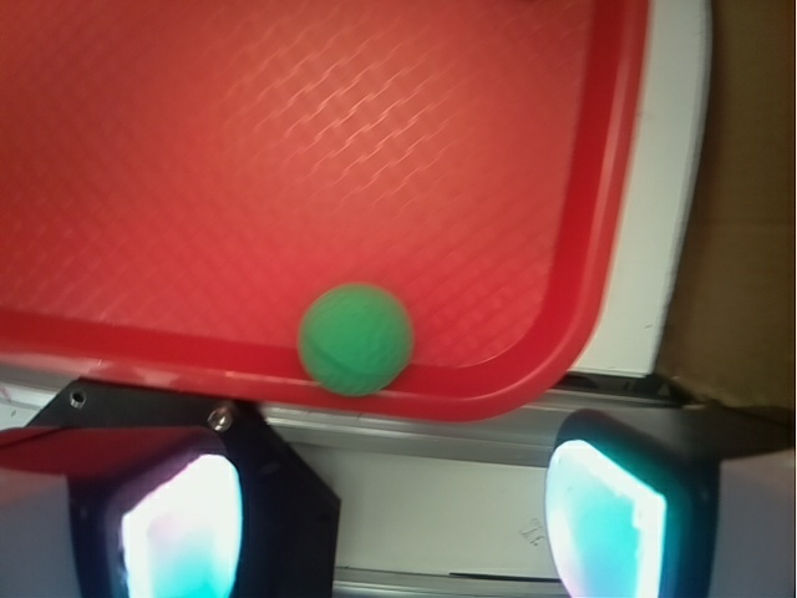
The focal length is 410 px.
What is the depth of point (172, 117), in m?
0.152
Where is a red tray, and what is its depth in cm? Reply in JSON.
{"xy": [214, 162], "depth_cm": 15.6}
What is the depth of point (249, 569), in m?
0.163
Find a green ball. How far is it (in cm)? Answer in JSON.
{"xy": [355, 330], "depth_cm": 13.7}
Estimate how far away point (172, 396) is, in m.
0.159
